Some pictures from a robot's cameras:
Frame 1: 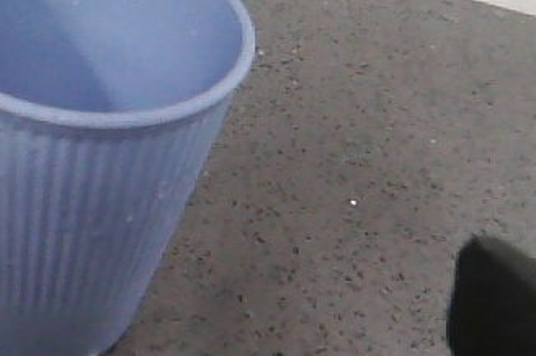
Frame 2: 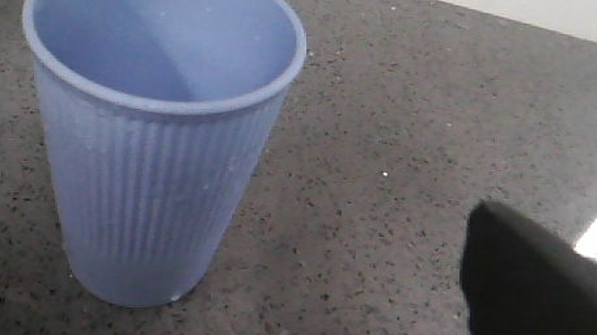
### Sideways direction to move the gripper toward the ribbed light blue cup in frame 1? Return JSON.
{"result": "left"}

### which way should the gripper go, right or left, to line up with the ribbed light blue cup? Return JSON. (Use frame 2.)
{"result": "left"}

